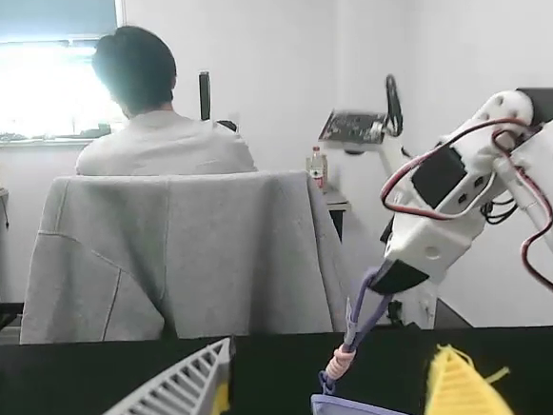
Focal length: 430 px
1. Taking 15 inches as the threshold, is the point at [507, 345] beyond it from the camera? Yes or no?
Yes
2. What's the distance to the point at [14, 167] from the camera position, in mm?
2463
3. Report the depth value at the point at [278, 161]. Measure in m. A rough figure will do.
2.34
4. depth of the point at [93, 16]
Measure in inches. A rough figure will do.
90
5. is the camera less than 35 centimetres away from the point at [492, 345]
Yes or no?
No
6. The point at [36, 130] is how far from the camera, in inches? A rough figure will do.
97
